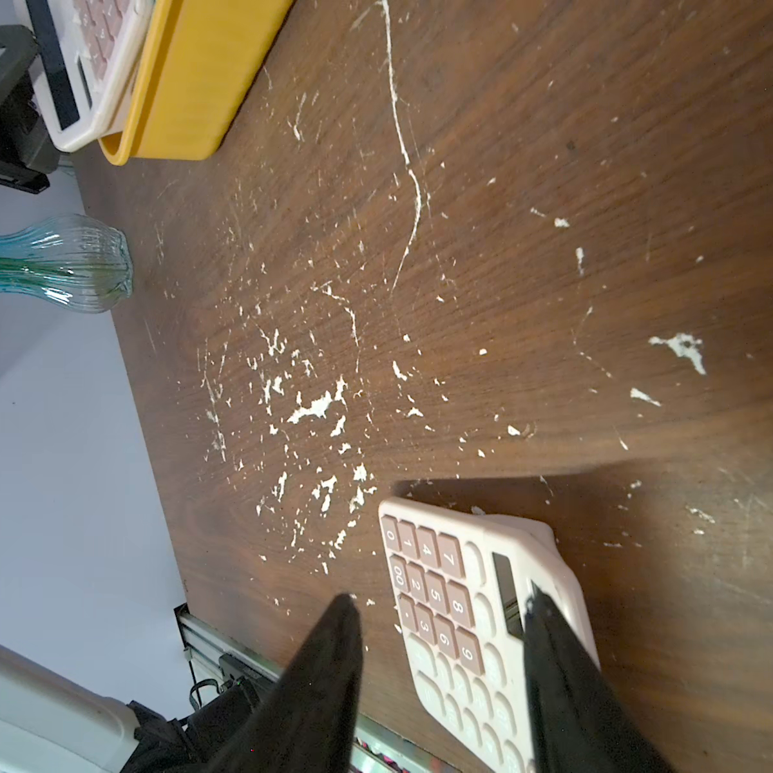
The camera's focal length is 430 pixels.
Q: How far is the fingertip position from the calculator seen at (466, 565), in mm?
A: About 99 millimeters.
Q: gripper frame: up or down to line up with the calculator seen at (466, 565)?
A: Down.
